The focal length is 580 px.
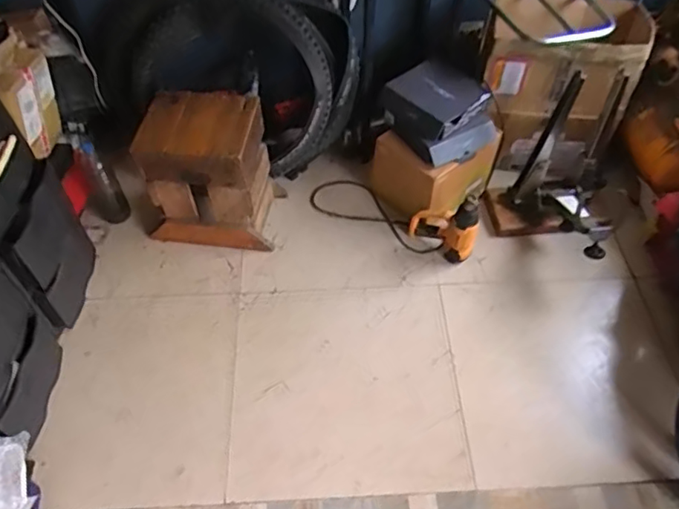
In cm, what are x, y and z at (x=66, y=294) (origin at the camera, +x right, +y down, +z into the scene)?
(-71.8, 10.4, 151.8)

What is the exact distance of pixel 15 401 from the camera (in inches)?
53.50

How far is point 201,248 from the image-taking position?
1814mm

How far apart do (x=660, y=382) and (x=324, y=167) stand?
50.66 inches

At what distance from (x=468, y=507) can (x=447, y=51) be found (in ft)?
4.314

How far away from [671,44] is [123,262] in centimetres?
185.3

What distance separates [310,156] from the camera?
6.471ft

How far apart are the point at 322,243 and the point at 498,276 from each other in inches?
21.91

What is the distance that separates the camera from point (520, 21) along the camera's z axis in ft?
6.126

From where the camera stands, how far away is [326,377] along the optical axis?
5.112 ft

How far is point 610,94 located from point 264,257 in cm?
110.2

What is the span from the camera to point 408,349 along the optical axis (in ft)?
5.239

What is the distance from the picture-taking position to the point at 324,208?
1926 millimetres

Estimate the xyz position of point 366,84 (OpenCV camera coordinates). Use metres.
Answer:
(0.089, -0.560, 1.905)

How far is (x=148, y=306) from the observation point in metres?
1.668

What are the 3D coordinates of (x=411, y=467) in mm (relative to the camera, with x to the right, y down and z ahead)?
(177, 526, 1428)

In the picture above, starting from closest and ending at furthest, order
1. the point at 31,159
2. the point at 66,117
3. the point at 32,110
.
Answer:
the point at 31,159 → the point at 32,110 → the point at 66,117

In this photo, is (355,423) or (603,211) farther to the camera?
(603,211)

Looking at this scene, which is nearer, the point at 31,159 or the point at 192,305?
the point at 31,159

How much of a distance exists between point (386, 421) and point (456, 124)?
0.861m

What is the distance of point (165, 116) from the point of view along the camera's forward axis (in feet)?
5.232

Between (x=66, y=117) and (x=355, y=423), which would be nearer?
(x=355, y=423)

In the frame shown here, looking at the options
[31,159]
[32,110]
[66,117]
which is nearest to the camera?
[31,159]
